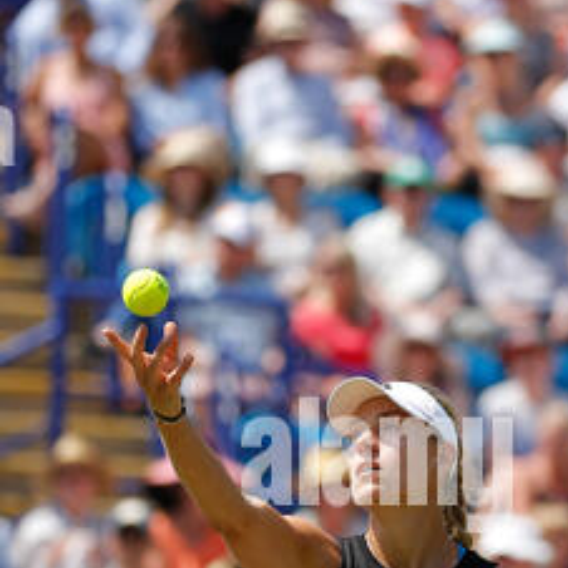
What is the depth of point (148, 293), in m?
5.453
